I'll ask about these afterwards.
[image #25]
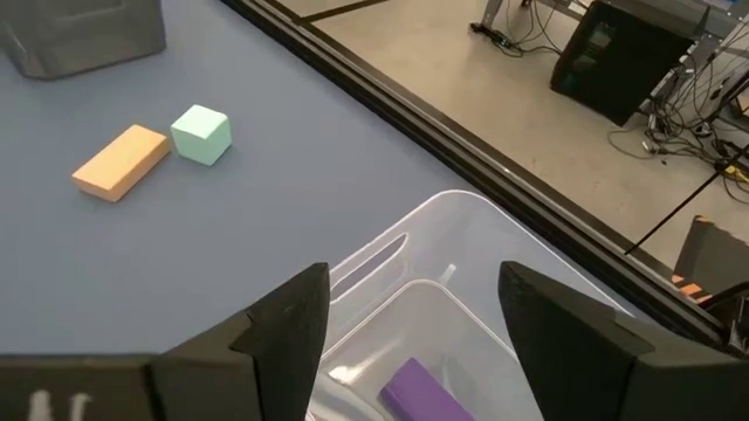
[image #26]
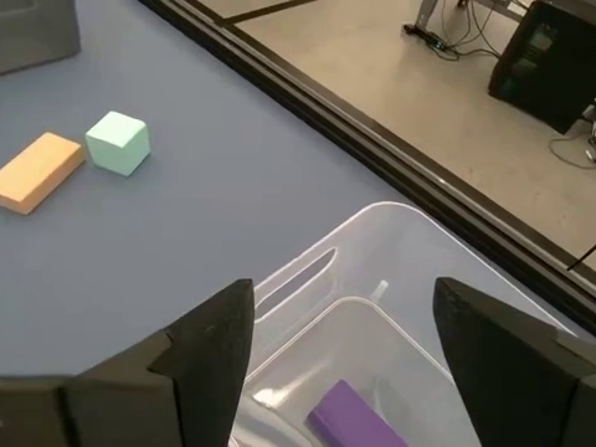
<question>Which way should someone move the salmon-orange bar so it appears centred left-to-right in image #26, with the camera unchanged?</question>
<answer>Right</answer>
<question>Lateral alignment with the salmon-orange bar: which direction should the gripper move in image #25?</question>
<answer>Left</answer>
